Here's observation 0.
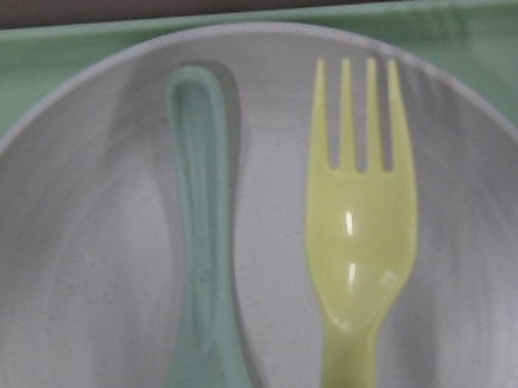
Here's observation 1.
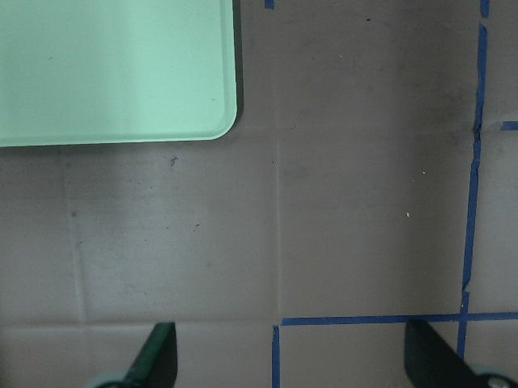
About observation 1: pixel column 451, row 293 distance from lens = 46.5 cm
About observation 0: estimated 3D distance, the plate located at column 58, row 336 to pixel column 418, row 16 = 15.4 cm
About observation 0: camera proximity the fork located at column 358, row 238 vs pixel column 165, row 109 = The fork located at column 358, row 238
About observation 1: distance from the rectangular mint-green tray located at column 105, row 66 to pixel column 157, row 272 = 24.8 cm
